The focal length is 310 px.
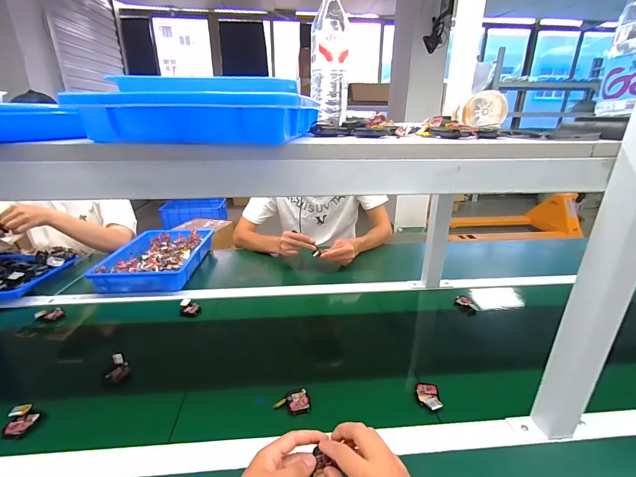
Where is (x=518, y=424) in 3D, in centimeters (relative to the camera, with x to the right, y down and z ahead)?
(30.4, 28.2, 47.8)

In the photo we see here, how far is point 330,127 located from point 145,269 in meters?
0.732

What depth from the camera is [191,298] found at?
2.535 ft

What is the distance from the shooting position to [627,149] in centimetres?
33.9

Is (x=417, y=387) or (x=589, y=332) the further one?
(x=417, y=387)

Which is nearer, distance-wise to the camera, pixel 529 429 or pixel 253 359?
pixel 529 429

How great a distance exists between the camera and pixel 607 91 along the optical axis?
16.38 inches

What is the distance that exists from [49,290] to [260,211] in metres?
0.643

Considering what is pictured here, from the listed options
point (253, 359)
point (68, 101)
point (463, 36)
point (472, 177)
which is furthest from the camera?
point (253, 359)

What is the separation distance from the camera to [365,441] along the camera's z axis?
34.7 centimetres

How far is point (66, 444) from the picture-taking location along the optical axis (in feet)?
1.606

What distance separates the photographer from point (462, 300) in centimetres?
78.0

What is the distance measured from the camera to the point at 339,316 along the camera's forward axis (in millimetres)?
1144

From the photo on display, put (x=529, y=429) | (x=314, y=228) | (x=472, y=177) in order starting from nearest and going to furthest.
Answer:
(x=472, y=177) < (x=529, y=429) < (x=314, y=228)

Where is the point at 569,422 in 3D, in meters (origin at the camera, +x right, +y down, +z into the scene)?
(0.353, 0.257, 0.441)

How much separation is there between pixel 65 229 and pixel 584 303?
117.6 cm

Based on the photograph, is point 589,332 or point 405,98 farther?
point 405,98

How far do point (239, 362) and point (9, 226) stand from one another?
682mm

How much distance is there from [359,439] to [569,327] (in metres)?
0.312

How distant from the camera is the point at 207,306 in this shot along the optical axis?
0.770m

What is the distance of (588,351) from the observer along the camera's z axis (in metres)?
0.400

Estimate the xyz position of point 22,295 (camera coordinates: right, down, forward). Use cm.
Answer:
(-72.6, 13.9, 77.3)

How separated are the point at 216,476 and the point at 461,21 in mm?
908
